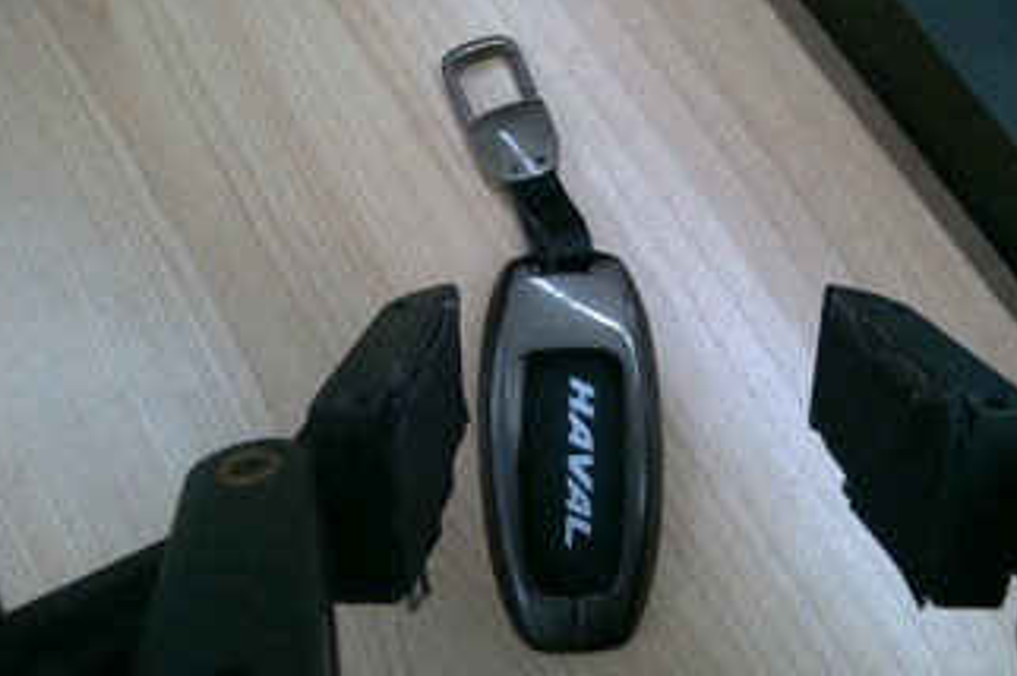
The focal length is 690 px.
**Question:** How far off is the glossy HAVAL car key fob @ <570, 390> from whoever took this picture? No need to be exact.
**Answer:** 15 cm.

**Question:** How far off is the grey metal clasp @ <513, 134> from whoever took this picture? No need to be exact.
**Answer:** 17 cm.

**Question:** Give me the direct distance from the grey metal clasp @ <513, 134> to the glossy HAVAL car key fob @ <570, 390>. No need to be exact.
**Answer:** 7 cm.

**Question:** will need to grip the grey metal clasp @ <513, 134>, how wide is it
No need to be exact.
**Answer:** 2 cm.

